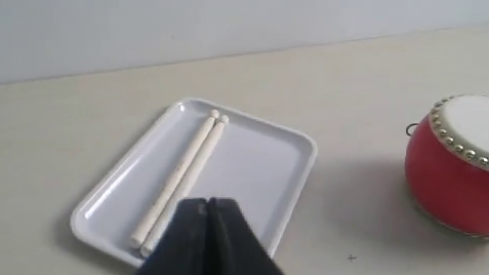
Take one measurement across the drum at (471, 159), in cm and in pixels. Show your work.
Actual size ≈ 14.6 cm
Opposite edges: (471, 95), (471, 235)
Apparent size = 235 − 95 = 140 px
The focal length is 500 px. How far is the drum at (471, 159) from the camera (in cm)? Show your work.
Distance = focal length × actual size ÷ apparent size = 500 × 14.6 ÷ 140 = 52.1 cm
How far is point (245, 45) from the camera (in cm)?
79.3
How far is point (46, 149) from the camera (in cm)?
58.6
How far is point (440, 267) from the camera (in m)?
0.49
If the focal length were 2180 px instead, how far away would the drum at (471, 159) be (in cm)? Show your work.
Distance = focal length × actual size ÷ apparent size = 2180 × 14.6 ÷ 140 = 227.3 cm
